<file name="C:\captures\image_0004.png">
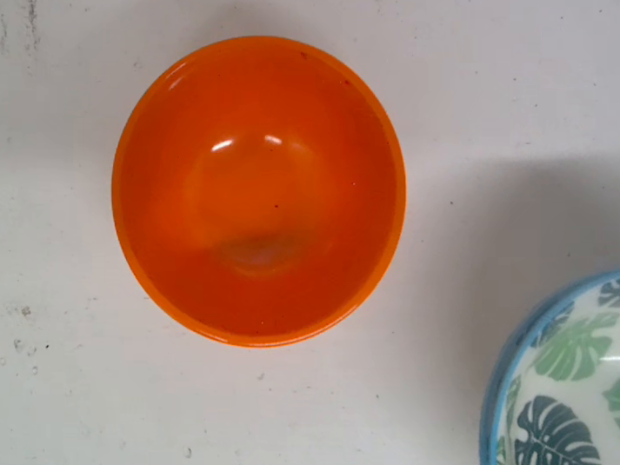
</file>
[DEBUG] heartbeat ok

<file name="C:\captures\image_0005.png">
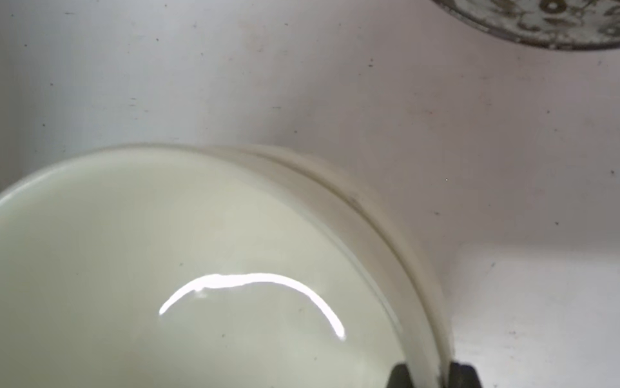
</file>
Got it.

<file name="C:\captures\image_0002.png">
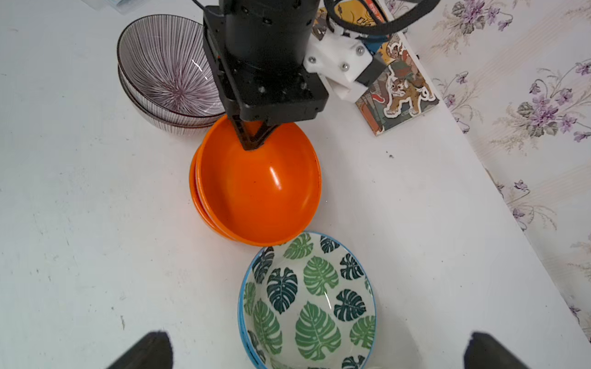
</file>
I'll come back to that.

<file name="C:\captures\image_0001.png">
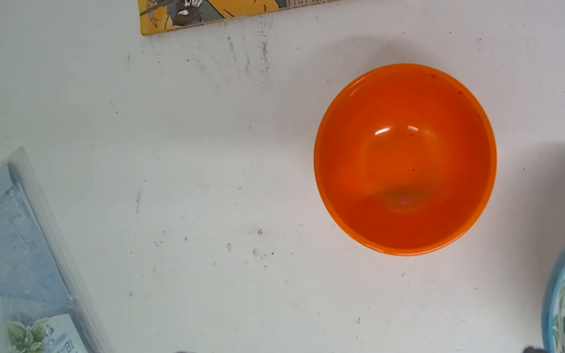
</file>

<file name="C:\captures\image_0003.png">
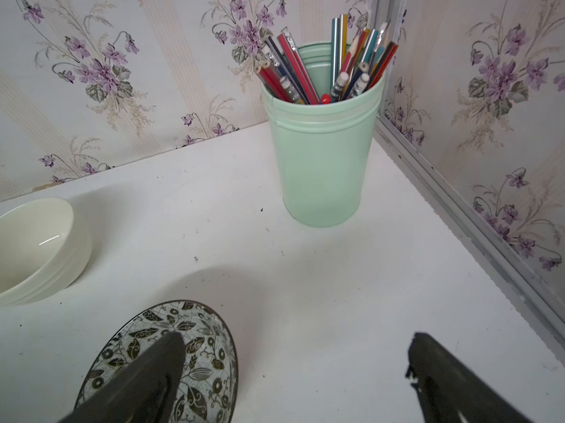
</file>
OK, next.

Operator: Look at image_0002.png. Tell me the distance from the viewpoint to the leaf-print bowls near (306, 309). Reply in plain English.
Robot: 30.6 cm.
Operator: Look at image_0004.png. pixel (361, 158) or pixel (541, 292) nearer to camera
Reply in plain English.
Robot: Pixel (361, 158) sits closer.
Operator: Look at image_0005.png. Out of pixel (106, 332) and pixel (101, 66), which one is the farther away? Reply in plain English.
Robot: Pixel (101, 66) is further.
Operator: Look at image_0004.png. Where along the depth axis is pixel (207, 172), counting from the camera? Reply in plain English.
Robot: It's roughly 26.2 cm from the lens.
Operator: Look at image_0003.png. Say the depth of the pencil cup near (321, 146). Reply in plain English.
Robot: 19.9 cm.
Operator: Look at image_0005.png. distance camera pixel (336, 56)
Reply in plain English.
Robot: 16.4 cm.
